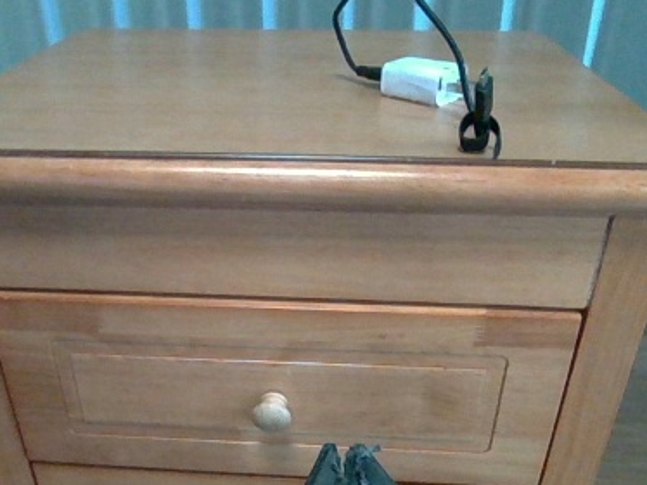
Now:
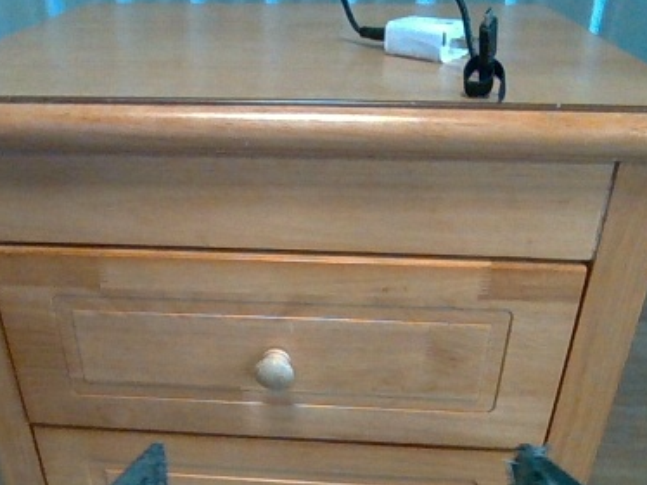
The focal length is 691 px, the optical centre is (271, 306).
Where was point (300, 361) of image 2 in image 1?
[297, 403]
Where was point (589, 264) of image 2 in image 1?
[583, 312]
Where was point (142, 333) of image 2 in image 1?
[140, 376]
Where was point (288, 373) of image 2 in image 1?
[285, 415]
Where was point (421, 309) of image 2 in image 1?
[417, 354]
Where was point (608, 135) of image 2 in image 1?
[602, 192]
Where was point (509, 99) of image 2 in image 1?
[504, 155]
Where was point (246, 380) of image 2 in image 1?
[243, 421]
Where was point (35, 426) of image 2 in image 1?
[34, 463]
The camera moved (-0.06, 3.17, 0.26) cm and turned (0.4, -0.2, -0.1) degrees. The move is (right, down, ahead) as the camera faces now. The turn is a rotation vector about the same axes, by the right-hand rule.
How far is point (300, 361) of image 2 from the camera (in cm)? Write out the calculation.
Match in image 1: (297, 403)
Lens distortion: small
With the camera's turn undone = (297, 403) rotated by (-0.4, 0.2, 0.1) degrees = (299, 408)
Parallax in y = 408 - 361 = 47 px
Pixels from centre = 408 - 306 = 102 px
Depth = (focal length × move down - pixels from centre × move ahead) / parallax = (691 × 3.17 - 102 × 0.26) / 47 = (2190.47 - 26.52) / 47 = 2163.95 / 47 = 46.0 cm
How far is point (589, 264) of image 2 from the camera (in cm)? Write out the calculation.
Match in image 1: (583, 312)
Lens distortion: small
With the camera's turn undone = (583, 312) rotated by (-0.4, 0.2, 0.1) degrees = (586, 317)
Parallax in y = 317 - 264 = 53 px
Pixels from centre = 317 - 306 = 11 px
Depth = (focal length × move down - pixels from centre × move ahead) / parallax = (691 × 3.17 - 11 × 0.26) / 53 = (2190.47 - 2.86) / 53 = 2187.61 / 53 = 41.3 cm
